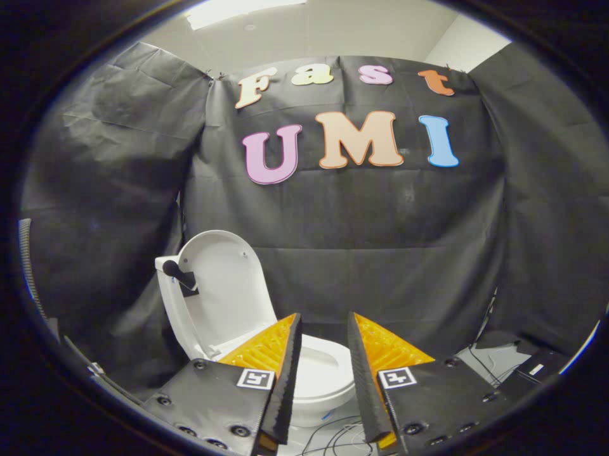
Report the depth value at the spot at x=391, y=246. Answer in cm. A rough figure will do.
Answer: About 77 cm.
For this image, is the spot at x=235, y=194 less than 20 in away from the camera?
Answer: No.
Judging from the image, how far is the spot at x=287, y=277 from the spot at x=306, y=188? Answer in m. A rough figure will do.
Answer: About 0.44 m.
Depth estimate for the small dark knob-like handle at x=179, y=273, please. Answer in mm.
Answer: About 430 mm.
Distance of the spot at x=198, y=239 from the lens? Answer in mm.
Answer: About 512 mm.
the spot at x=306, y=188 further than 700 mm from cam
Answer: Yes.
